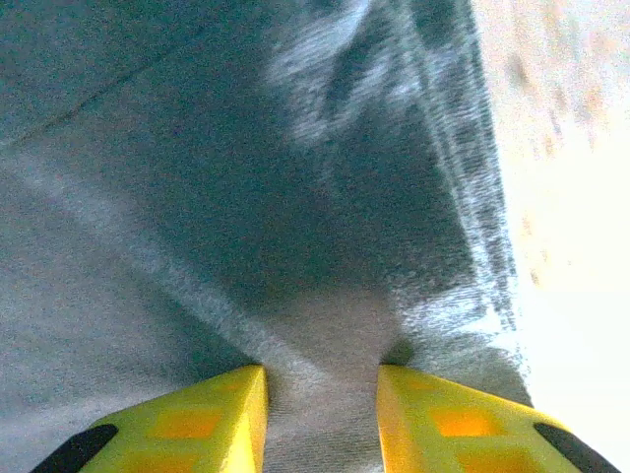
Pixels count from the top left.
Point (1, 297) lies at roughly 0.076 meters from the camera.
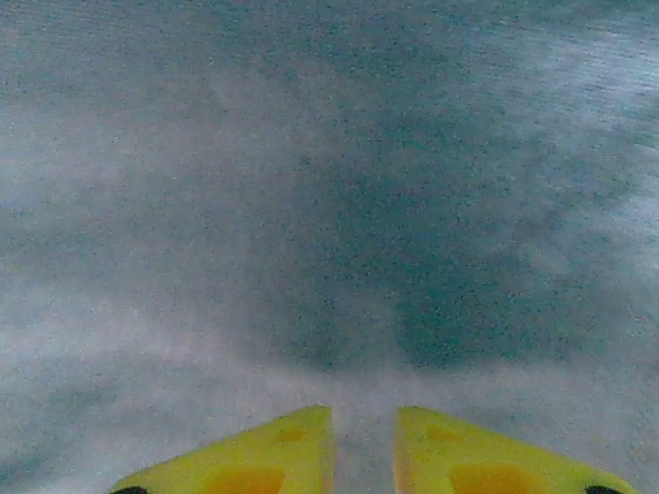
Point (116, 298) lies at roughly 0.109 meters from the camera.
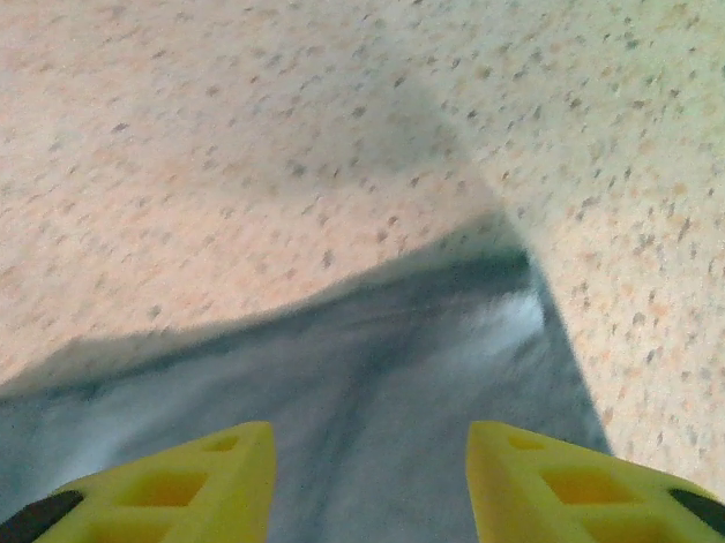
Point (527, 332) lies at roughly 0.146 meters from the camera.
